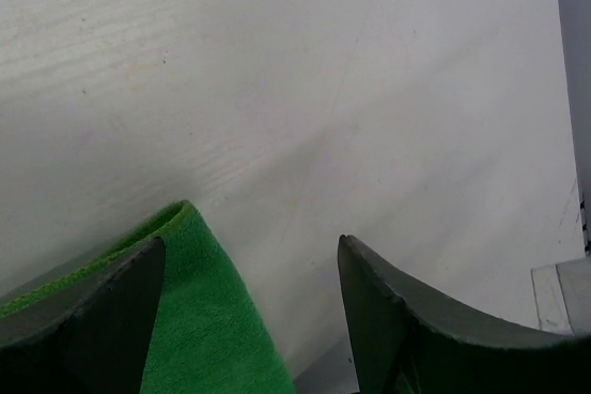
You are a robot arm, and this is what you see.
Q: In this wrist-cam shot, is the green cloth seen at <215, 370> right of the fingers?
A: No.
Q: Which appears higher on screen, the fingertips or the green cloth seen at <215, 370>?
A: The fingertips.
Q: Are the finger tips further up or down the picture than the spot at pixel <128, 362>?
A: Up.
